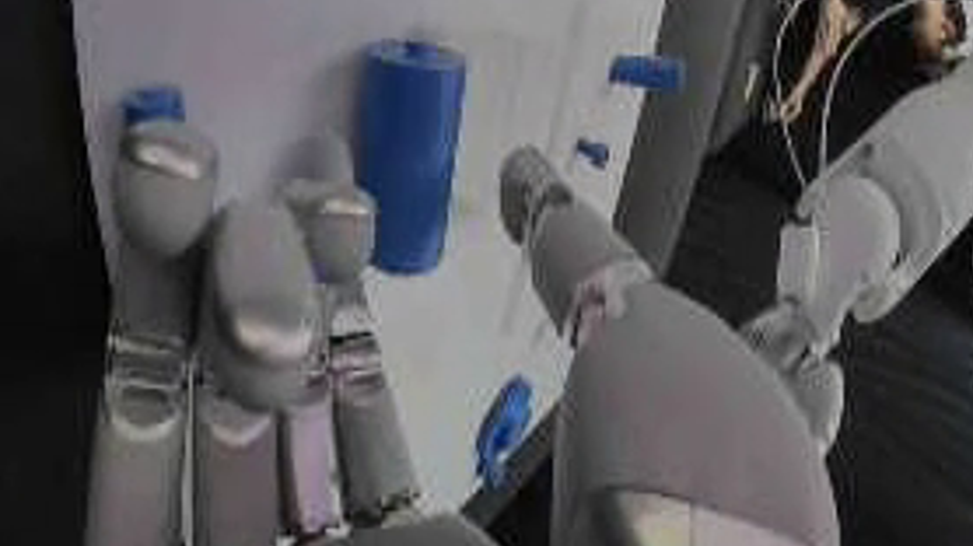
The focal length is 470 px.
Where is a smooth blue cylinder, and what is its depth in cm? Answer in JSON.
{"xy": [411, 92], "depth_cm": 13.4}
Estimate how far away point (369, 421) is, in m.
0.11
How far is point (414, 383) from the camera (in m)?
0.24
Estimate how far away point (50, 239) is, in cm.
10.0
